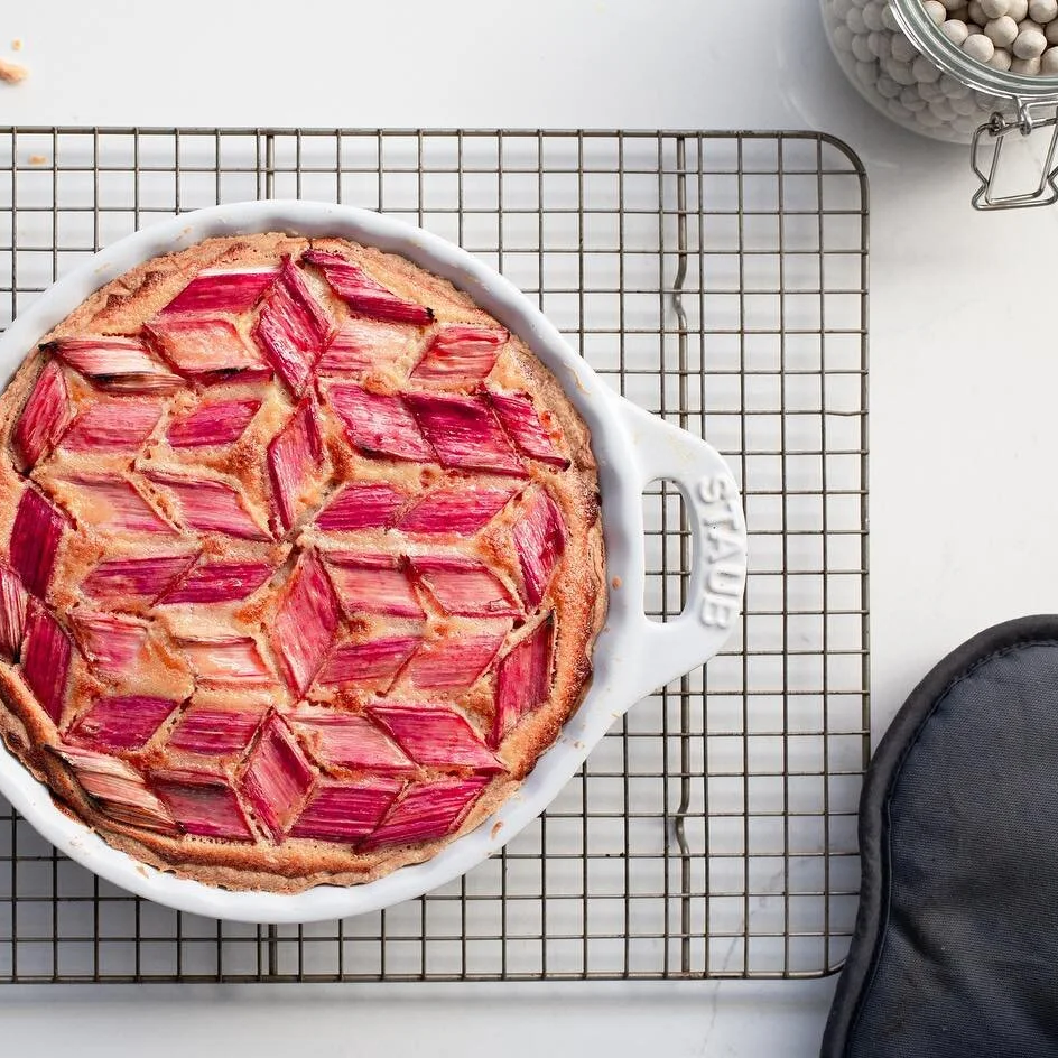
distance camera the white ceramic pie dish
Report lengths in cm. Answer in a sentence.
The depth at the white ceramic pie dish is 56.7 cm.
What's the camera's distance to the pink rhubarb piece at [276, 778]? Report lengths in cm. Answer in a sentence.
Measured from the camera, the pink rhubarb piece at [276, 778] is 55.8 cm away.
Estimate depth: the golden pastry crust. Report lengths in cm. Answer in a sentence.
By my estimate, the golden pastry crust is 55.7 cm from the camera.
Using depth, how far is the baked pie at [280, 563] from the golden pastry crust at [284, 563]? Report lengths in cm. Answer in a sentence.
Measured in 3D, the distance from the baked pie at [280, 563] to the golden pastry crust at [284, 563] is 0.1 cm.
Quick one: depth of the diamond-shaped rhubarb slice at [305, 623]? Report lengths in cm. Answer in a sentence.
From where the picture was taken, the diamond-shaped rhubarb slice at [305, 623] is about 55.6 cm away.
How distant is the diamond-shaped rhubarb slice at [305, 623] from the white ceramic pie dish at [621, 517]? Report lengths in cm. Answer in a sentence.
The Euclidean distance from the white ceramic pie dish at [621, 517] to the diamond-shaped rhubarb slice at [305, 623] measures 11.1 cm.
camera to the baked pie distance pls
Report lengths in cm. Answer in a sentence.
The estimated depth of the baked pie from the camera is 55.7 cm.
